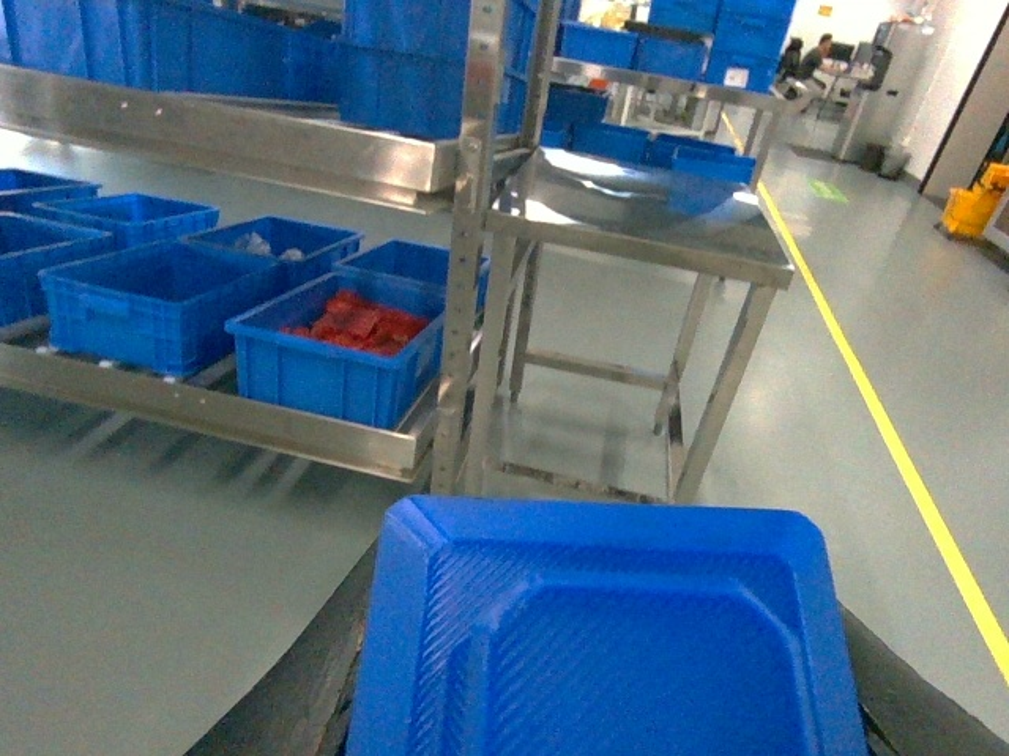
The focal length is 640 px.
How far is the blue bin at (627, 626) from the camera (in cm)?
6.7
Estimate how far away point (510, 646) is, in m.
0.064
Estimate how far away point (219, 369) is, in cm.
136.4
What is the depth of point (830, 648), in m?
0.064
